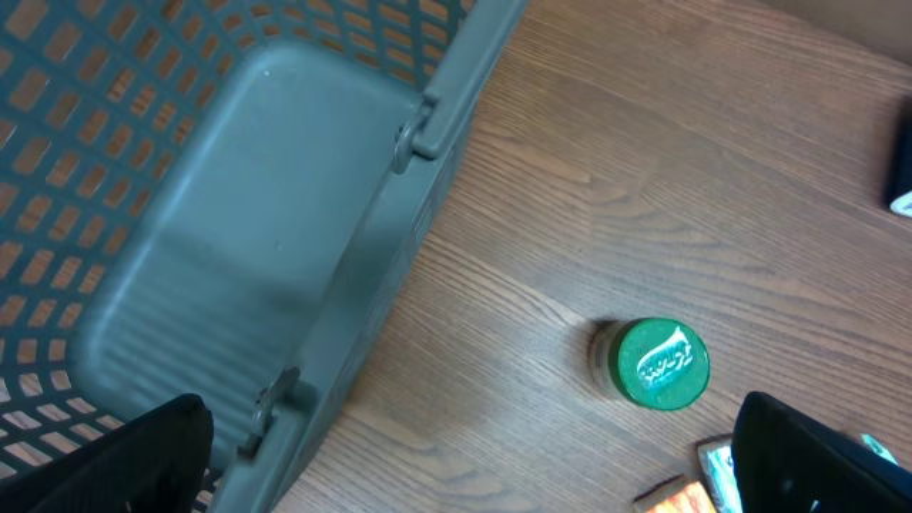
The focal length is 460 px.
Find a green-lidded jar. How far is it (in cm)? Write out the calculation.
Pixel: (647, 351)
Opposite edges: (649, 318), (649, 406)
Size in pixels = 406 - 318 = 88 px
Actual size ~ 6.1 cm
Depth = focal length * actual size / size in pixels = 460 * 6.1 / 88 = 31.9 cm
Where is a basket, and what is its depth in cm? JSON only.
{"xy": [235, 133], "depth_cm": 44.2}
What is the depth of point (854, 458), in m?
0.066
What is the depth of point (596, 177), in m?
0.439
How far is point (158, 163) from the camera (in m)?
0.404
